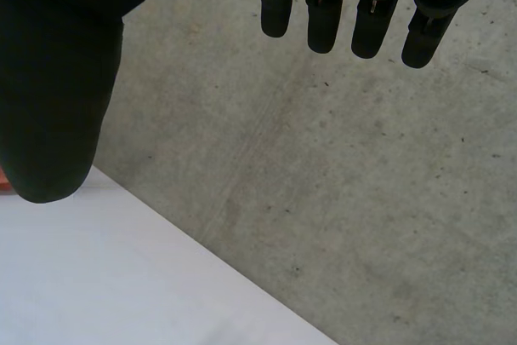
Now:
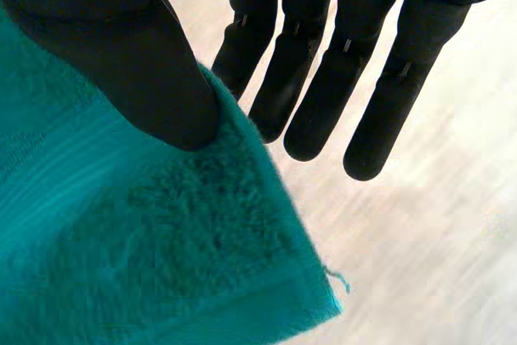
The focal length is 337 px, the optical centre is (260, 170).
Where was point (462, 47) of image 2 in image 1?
out of view
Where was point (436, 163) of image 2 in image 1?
[510, 28]
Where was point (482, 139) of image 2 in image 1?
out of view
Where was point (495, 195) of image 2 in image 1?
out of view
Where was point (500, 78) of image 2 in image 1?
out of view
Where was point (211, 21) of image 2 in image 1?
out of view
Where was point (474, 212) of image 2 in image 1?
out of view
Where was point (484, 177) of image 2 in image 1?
out of view
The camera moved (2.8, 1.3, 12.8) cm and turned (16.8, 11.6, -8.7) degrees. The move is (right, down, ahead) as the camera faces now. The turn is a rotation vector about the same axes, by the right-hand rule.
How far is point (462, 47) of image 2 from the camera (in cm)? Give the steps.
Same point in image 1: out of view, so can't triangulate
Depth by eye ≈ 61.2 cm
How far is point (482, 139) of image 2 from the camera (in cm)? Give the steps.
Same point in image 1: out of view, so can't triangulate
Depth by eye ≈ 55.3 cm
